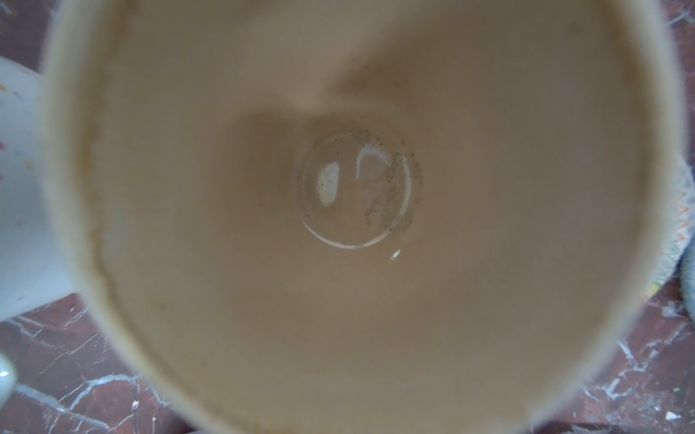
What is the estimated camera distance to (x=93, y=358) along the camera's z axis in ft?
0.448

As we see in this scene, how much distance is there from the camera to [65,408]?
0.455ft

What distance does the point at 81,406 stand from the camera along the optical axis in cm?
13.9

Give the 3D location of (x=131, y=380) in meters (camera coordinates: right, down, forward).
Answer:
(-0.117, 0.085, 0.138)

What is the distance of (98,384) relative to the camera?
0.452ft

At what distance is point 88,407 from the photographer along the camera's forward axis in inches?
5.47

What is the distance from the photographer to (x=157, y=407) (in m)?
0.139

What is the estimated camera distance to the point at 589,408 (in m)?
0.141

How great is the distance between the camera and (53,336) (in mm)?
135

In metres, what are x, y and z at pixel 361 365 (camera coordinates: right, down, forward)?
(0.005, 0.031, 0.056)

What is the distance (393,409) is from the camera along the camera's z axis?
0.151 feet

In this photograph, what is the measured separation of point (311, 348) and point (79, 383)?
0.171 m

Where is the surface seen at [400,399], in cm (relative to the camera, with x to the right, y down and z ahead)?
(1.2, 3.3, 4.7)
